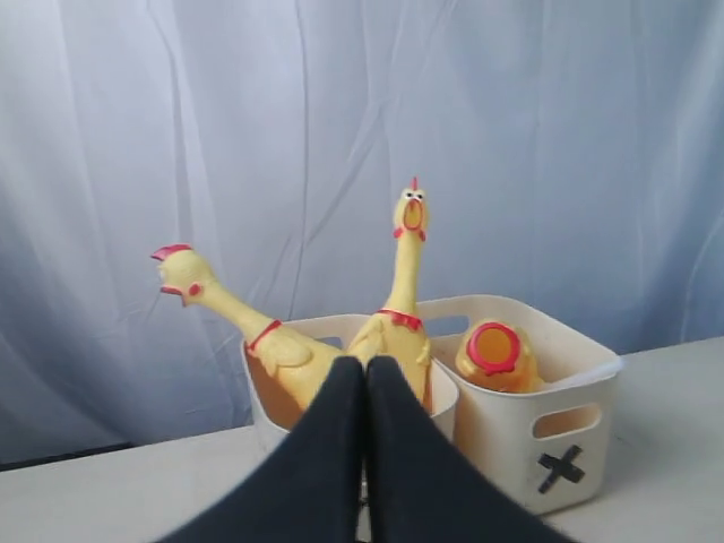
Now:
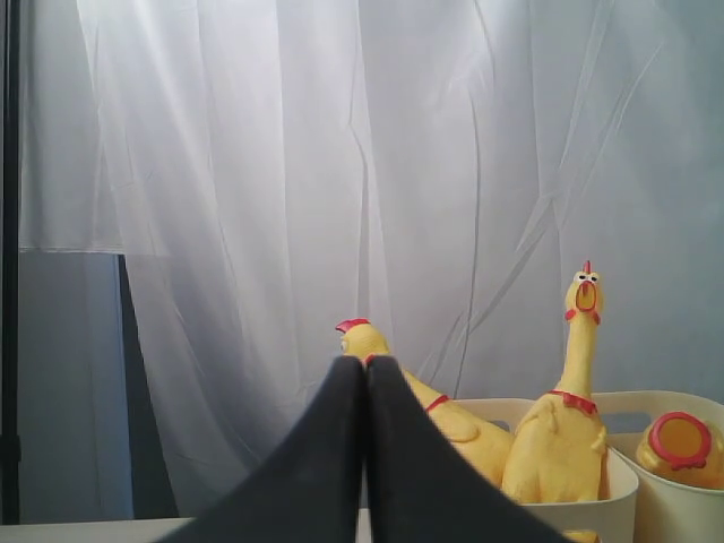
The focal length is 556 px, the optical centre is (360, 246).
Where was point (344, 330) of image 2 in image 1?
[161, 258]
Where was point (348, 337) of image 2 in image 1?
[167, 266]
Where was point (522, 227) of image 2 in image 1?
[353, 137]
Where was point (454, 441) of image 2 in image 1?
[286, 367]
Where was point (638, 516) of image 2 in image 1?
[456, 420]
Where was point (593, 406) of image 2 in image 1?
[418, 322]
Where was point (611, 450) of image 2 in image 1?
[434, 362]
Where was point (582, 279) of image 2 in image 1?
[409, 197]
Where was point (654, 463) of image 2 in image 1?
[471, 370]
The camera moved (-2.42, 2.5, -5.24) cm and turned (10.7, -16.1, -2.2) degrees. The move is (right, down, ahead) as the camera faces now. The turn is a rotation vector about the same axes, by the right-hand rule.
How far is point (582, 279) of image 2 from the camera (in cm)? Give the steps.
Same point in image 1: (409, 197)
Lens distortion: small
With the camera's turn undone = (409, 197) rotated by (-10.7, 16.1, 2.2) degrees = (576, 307)
Shift in y = 307 - 279 = 28 px
Pixels from centre = 307 - 246 = 61 px
Depth = (focal length × move down - pixels from centre × move ahead) / shift = (556 × 2.5 - 61 × (-5.24)) / 28 = (1390 - (-319.64)) / 28 = 1709.64 / 28 = 61.1 cm
